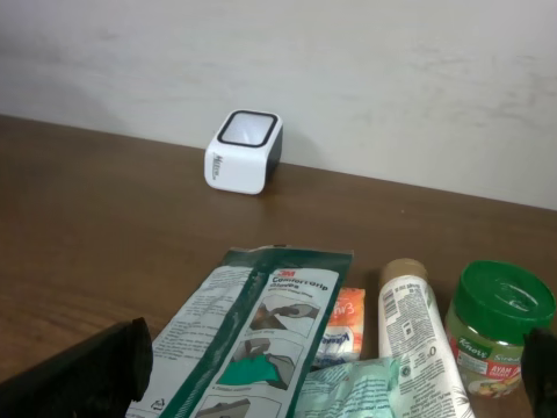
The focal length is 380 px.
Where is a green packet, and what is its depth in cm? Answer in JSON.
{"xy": [347, 389], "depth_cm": 23.5}
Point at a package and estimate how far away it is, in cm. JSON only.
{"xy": [233, 347], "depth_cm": 27.1}
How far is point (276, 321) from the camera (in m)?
0.286
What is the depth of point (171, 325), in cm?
30.5
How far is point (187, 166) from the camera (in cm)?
61.1
